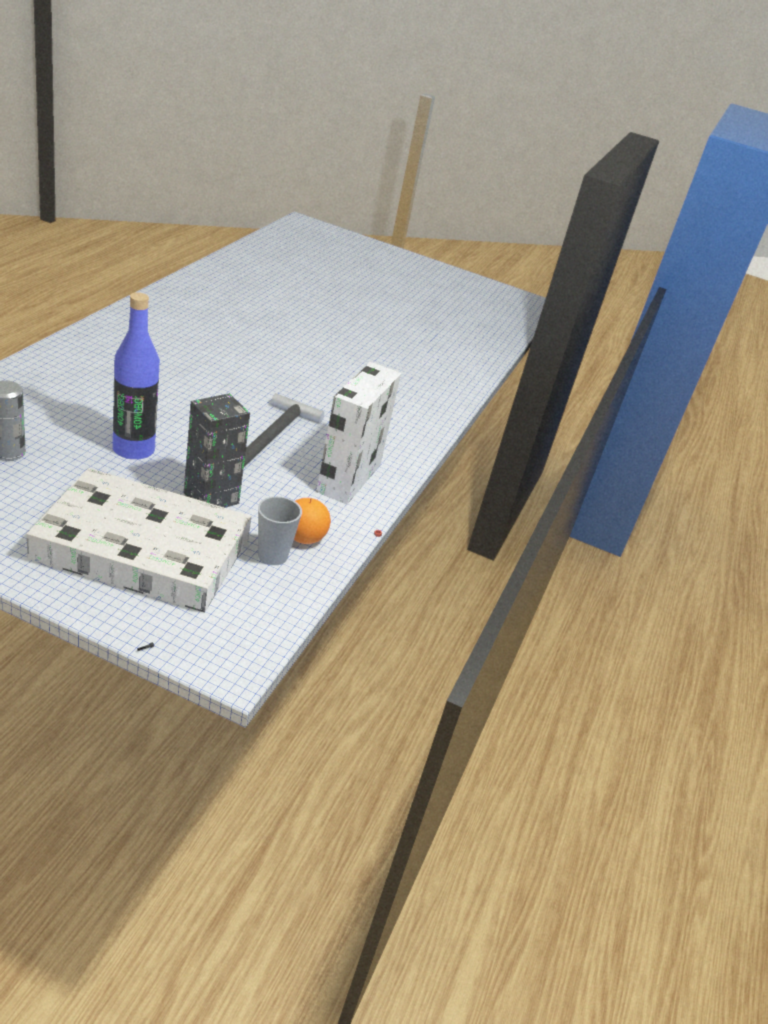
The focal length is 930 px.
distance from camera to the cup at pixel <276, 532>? I'd say 1.47 m.
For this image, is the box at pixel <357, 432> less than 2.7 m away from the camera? yes
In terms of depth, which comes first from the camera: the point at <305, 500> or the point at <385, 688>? Pretty sure it's the point at <305, 500>.
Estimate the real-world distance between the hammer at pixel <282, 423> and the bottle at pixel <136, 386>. It comes to 0.33 m.
